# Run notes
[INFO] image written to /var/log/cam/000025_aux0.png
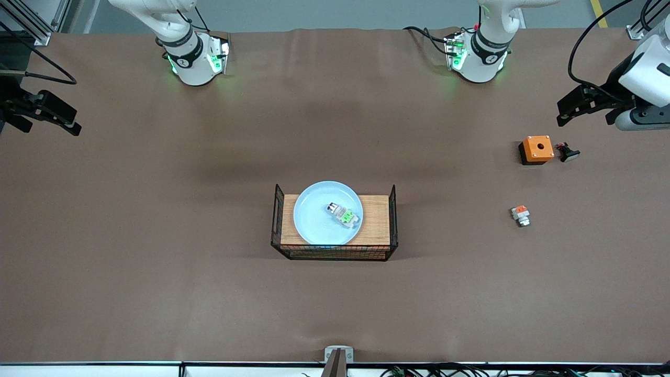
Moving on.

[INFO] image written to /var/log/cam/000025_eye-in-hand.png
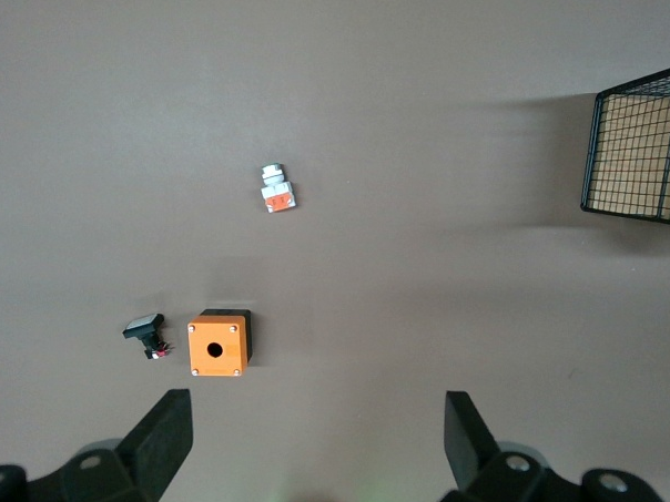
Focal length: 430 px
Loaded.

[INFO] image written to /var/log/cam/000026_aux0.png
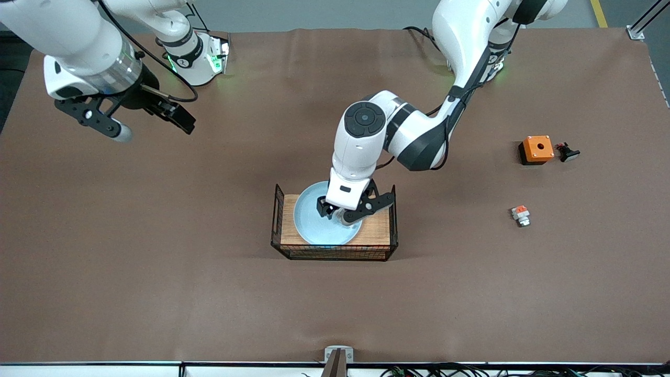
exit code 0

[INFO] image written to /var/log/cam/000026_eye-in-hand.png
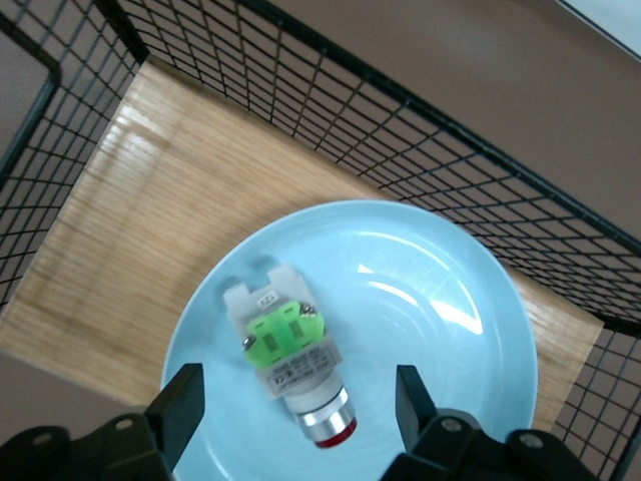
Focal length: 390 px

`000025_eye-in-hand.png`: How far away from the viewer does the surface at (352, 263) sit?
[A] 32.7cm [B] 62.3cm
B
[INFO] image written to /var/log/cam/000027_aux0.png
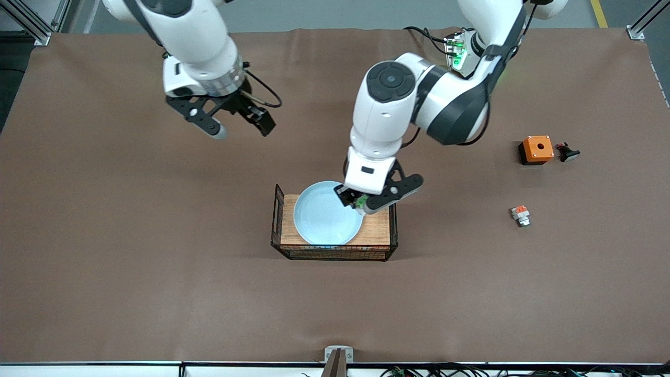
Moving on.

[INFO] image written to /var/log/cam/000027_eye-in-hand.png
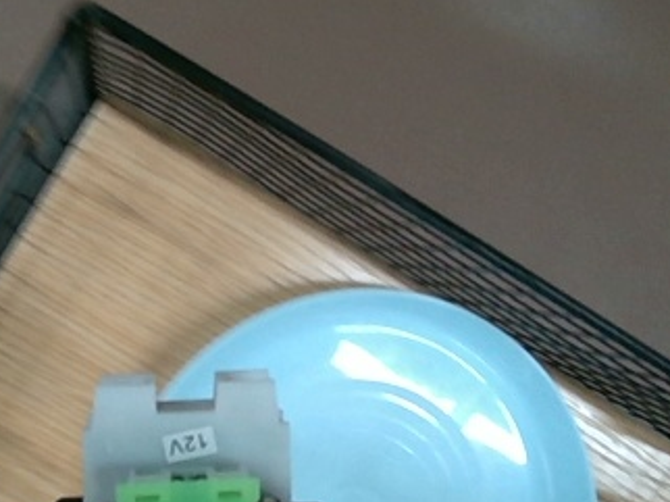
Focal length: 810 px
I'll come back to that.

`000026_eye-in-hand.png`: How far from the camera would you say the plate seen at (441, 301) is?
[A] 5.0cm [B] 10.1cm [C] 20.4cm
C
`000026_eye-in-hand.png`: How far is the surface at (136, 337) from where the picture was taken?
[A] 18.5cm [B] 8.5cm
A
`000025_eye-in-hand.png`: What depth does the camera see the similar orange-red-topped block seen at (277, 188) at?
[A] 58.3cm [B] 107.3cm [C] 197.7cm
A
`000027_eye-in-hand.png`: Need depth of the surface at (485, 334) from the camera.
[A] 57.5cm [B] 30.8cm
B
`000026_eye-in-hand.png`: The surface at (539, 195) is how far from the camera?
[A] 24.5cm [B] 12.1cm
B
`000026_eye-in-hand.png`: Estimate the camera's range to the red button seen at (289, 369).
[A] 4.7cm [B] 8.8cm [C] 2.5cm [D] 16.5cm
D
